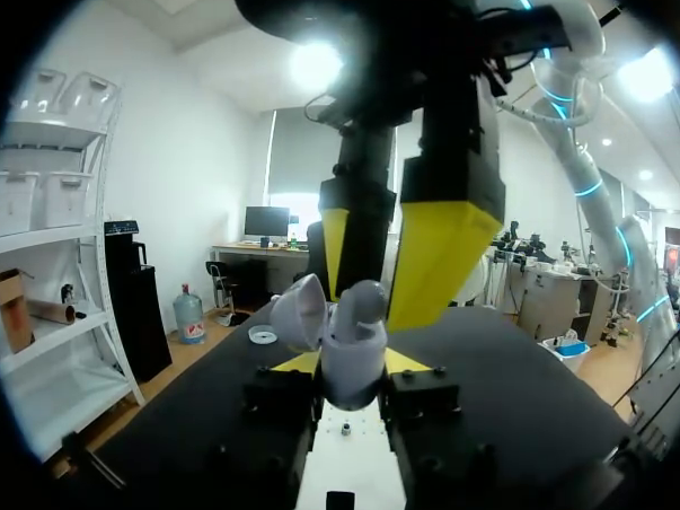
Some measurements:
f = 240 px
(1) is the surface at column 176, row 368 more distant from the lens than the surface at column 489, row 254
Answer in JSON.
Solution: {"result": false}
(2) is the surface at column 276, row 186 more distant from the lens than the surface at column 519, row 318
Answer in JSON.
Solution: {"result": true}
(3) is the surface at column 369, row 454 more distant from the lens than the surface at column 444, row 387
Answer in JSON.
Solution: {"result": true}
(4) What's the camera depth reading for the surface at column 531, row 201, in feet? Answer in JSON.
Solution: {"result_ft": 7.4}
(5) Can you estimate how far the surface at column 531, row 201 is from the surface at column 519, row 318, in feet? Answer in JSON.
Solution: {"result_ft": 5.6}
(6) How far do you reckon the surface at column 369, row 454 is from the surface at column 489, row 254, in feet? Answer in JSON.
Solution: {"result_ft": 8.3}
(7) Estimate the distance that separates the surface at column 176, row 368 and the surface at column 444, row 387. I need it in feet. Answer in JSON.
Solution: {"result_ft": 6.0}
